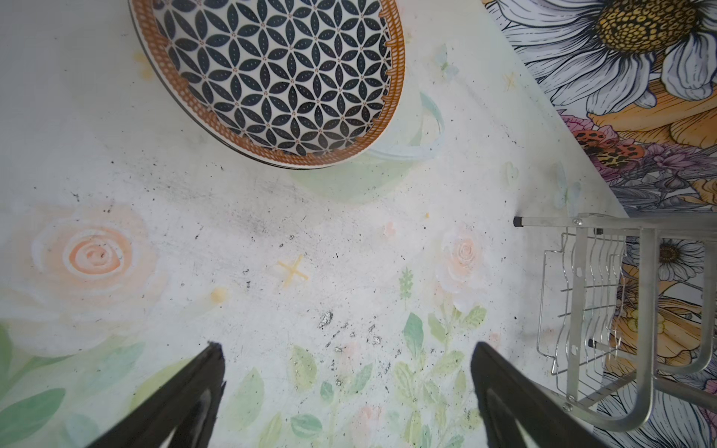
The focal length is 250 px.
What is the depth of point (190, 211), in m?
0.20
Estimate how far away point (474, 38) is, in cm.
36.0
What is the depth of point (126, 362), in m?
0.18
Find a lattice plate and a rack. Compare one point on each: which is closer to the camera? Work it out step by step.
Lattice plate: pixel (272, 77), depth: about 20.8 cm
Rack: pixel (605, 295), depth: about 58.7 cm
Depths: 20.8 < 58.7
Closer to the camera: lattice plate
